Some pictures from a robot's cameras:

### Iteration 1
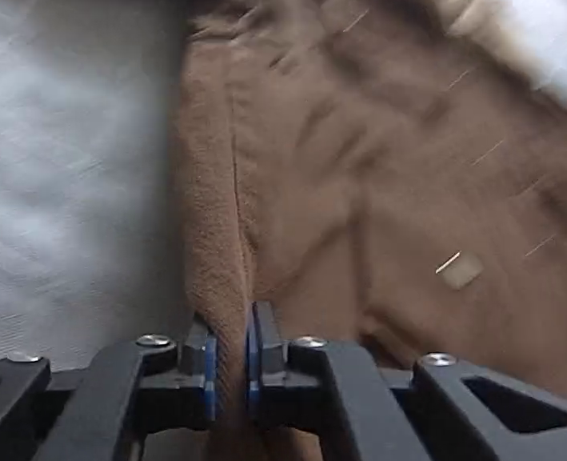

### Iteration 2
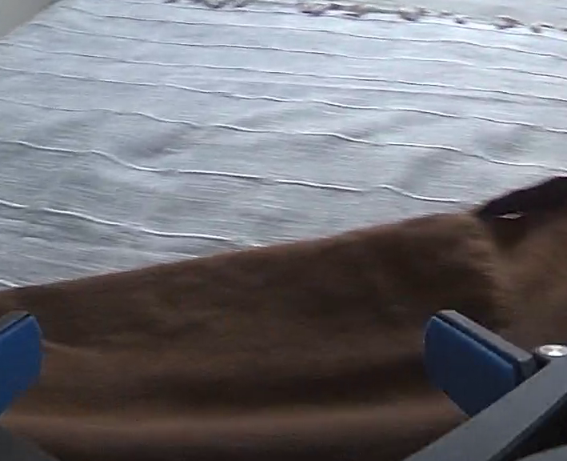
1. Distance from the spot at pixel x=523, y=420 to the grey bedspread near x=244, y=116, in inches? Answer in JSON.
{"answer_in": 16.6}
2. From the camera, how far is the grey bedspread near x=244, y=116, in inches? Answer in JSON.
{"answer_in": 18.7}
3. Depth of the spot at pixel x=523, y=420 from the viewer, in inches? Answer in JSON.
{"answer_in": 3.1}
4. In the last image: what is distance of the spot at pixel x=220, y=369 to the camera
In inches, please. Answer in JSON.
{"answer_in": 10.5}
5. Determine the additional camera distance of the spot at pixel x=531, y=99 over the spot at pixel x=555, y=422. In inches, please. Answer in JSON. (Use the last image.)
{"answer_in": 17.5}
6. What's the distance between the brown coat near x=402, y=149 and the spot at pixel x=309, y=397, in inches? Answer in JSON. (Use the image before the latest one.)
{"answer_in": 11.3}
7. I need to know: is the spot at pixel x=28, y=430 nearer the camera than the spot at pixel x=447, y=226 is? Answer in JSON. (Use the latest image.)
{"answer": true}
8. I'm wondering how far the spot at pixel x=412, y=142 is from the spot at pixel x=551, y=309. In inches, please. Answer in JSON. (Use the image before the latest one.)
{"answer_in": 5.7}
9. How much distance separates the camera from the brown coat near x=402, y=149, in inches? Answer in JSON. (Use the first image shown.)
{"answer_in": 14.7}
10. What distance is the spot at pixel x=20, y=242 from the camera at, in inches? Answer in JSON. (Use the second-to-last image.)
{"answer_in": 8.5}
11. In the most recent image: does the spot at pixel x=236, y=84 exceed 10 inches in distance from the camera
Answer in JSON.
{"answer": true}
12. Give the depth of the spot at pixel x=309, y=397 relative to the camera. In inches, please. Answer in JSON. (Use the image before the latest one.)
{"answer_in": 4.2}
